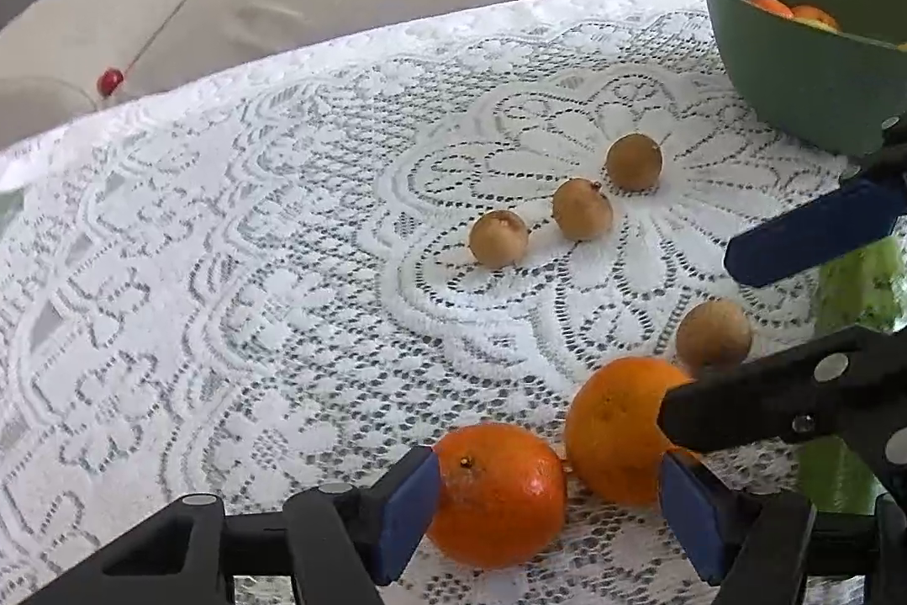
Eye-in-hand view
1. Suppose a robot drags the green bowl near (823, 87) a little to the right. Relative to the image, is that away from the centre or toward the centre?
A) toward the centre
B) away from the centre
B
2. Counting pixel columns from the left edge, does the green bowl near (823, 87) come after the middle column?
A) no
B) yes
B
